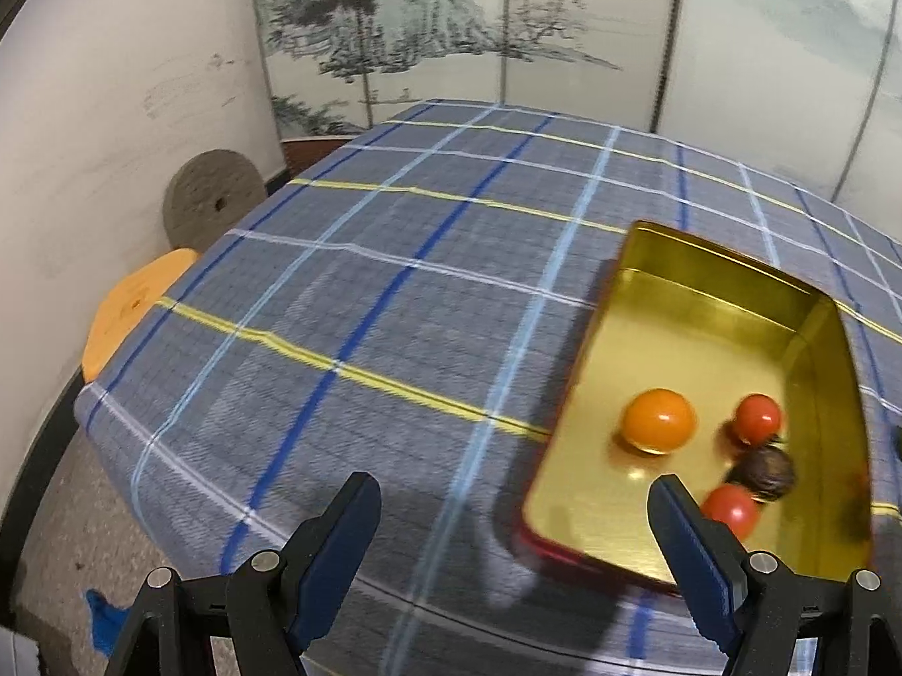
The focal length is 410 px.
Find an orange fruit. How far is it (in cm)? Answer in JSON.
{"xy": [660, 420], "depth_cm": 19.0}
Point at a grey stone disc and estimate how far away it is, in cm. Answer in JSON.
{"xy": [210, 198], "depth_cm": 109.1}
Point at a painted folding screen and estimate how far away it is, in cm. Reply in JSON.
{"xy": [578, 20], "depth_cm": 71.3}
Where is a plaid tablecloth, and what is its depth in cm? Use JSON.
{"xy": [392, 317], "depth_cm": 26.8}
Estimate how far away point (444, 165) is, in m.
0.421
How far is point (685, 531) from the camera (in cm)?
8.4
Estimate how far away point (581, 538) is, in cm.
18.2
